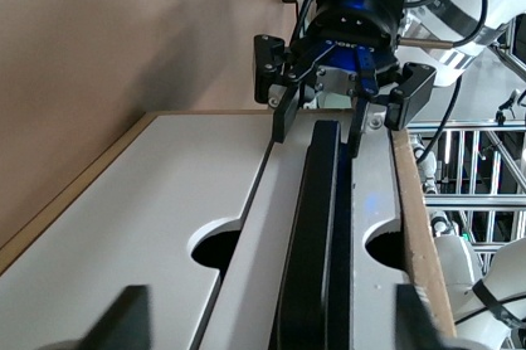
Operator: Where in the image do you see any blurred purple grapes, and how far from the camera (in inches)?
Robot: Not visible
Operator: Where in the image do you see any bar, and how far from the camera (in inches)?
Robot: (311, 287), 6.2in
